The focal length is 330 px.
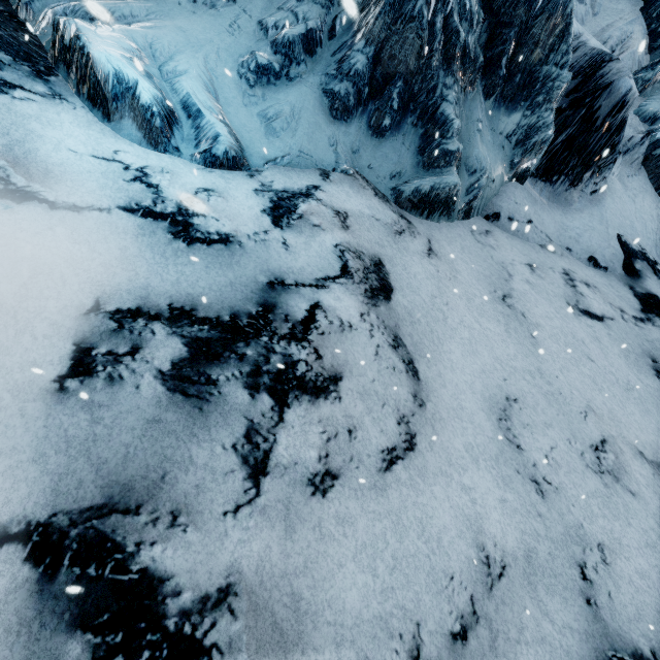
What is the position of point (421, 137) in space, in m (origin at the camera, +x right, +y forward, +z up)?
(1.92, 6.93, 4.04)

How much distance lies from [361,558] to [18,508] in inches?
104

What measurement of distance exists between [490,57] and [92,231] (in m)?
8.94

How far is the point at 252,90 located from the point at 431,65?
3.58 metres

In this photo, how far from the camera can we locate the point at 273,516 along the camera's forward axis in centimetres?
273

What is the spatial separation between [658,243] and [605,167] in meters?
3.53

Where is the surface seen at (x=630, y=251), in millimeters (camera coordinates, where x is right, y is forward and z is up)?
(8896, 9766, 2335)

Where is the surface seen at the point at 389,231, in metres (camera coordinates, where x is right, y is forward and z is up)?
(1.07, 5.98, 1.78)

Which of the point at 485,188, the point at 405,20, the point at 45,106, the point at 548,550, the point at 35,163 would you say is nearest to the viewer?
the point at 548,550

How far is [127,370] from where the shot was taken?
3080mm

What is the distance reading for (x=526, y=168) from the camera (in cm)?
854

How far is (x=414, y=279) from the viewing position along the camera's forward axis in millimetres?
5551

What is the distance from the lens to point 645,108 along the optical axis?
38.3ft

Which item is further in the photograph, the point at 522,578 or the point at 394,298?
the point at 394,298

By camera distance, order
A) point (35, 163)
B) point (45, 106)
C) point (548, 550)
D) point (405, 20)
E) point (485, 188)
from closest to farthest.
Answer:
1. point (548, 550)
2. point (35, 163)
3. point (45, 106)
4. point (405, 20)
5. point (485, 188)

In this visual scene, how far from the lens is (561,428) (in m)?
4.80

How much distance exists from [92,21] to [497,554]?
970cm

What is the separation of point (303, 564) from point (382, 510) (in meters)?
0.89

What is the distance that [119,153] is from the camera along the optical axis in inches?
185

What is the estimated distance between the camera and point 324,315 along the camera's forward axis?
13.4 feet

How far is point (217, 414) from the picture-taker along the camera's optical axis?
304cm

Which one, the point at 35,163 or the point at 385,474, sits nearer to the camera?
the point at 385,474

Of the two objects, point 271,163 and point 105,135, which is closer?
point 105,135
